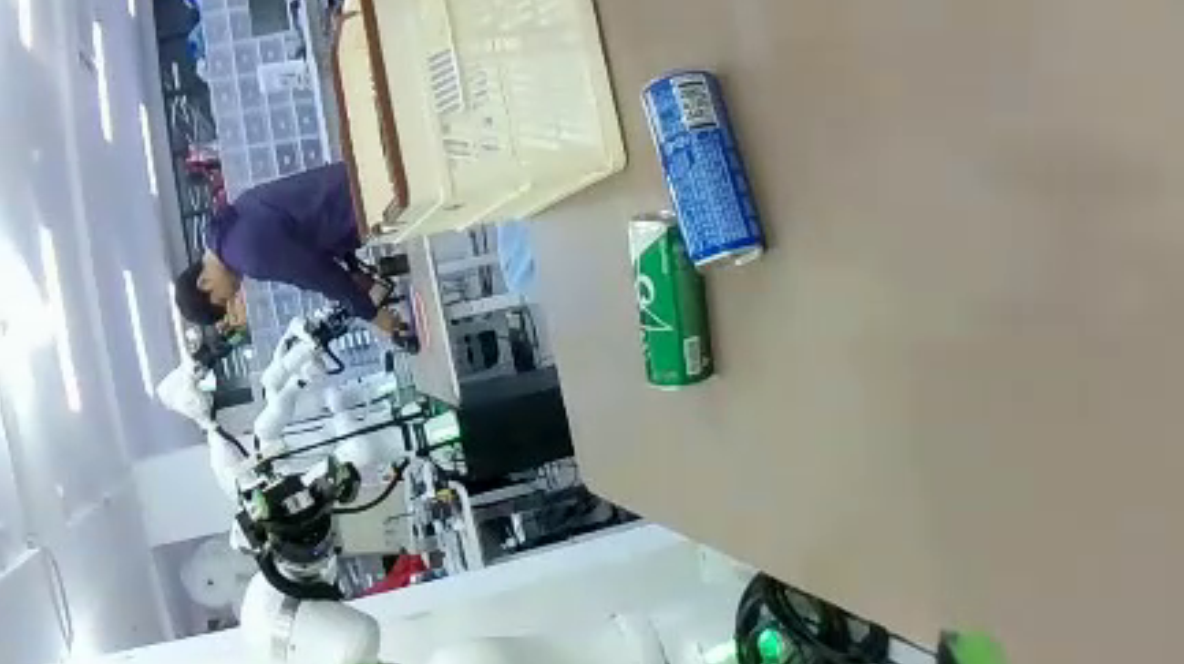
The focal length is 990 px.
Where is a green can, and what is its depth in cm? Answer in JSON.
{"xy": [679, 356], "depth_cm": 73.7}
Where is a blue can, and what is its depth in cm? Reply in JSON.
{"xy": [684, 102], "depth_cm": 63.1}
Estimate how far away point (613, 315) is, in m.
0.971
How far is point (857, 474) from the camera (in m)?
0.570
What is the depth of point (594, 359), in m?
1.059
